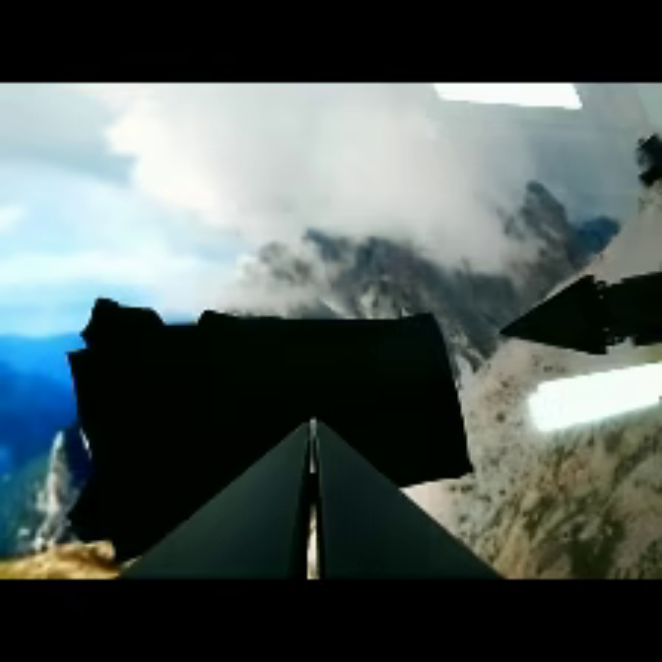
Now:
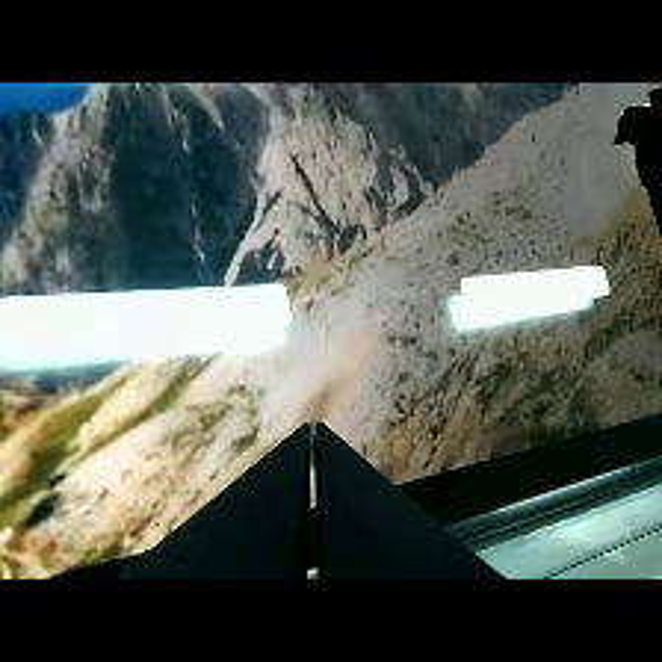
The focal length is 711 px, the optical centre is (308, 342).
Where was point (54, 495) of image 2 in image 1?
out of view
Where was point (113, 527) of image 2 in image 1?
out of view
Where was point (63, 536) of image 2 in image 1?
out of view
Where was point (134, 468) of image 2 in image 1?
out of view
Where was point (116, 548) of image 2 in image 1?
out of view
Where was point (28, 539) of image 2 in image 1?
out of view
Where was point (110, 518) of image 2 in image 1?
out of view
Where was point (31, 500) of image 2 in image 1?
out of view
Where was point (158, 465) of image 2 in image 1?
out of view
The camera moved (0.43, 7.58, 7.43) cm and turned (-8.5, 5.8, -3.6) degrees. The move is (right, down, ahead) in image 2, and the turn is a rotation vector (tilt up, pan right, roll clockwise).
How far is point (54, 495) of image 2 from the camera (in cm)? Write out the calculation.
In image 1: out of view, so can't triangulate
Estimated depth ~ 40.8 cm
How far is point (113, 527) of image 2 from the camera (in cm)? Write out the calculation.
In image 1: out of view, so can't triangulate
Estimated depth ~ 42.0 cm
